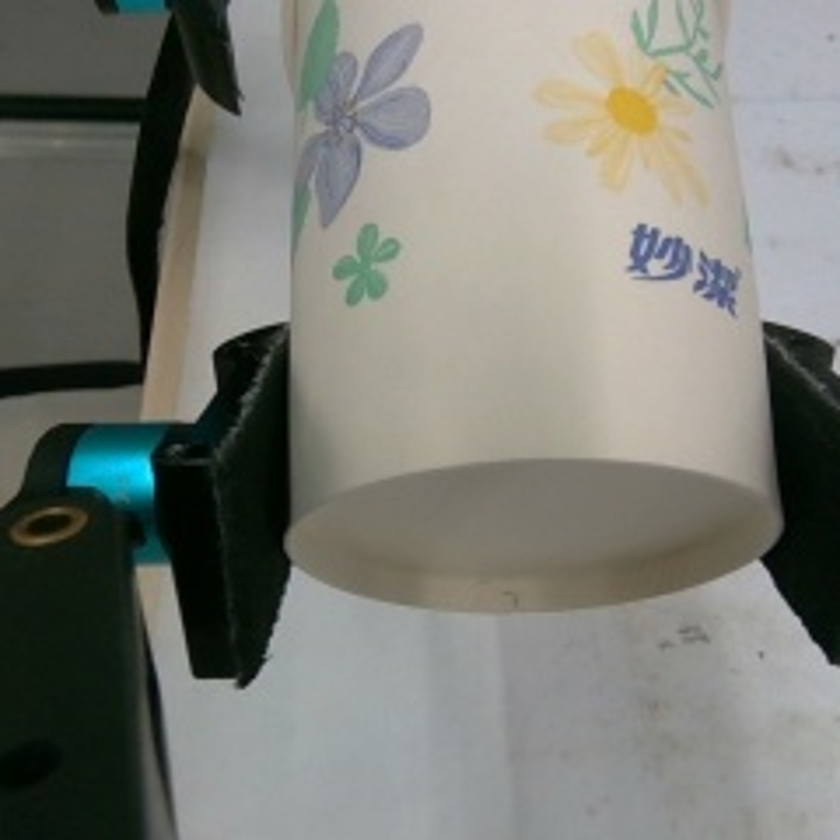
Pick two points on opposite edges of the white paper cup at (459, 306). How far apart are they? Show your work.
Actual span ≈ 5.4 cm
Edges: (292, 306), (754, 306)
Apparent span = 754 - 292 = 462 px
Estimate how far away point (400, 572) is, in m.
0.098
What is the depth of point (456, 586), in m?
0.100
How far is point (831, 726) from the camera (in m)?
0.219
